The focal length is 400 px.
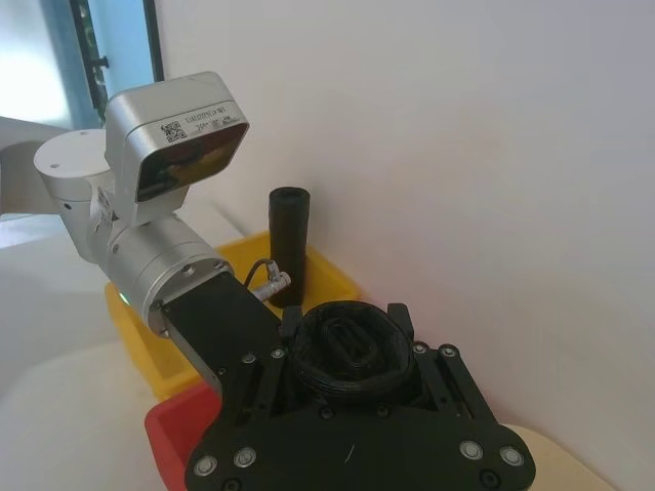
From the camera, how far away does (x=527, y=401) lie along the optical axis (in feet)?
1.112

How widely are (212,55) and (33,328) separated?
1.480 ft

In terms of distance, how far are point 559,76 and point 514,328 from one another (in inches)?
7.57

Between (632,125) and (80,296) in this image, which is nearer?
(632,125)

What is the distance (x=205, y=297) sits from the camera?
0.220 m

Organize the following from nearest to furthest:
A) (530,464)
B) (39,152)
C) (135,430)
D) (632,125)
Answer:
(530,464), (632,125), (39,152), (135,430)

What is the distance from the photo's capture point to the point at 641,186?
230mm

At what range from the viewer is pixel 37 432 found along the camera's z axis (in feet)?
1.244

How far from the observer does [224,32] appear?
565 millimetres

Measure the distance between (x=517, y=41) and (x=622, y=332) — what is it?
0.205 m

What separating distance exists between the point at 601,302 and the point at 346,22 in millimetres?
322

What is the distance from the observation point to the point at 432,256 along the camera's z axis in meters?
0.381

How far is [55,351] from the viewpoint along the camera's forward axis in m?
0.456

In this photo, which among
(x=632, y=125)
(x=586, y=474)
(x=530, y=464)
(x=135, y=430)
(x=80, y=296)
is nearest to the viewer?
(x=530, y=464)

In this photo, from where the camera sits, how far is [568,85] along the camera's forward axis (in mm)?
247

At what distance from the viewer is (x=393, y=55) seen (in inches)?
13.73

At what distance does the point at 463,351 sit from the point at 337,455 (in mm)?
313

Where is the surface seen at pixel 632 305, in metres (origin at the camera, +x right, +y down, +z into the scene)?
(0.194, 0.038, 0.251)

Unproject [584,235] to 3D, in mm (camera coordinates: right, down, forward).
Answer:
(170, -7, 263)

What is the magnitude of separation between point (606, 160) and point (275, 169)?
40.6 centimetres

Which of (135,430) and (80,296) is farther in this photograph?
(80,296)

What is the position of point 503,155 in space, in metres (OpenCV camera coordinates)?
(0.130, -0.066, 0.294)

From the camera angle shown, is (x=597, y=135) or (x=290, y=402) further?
(x=597, y=135)
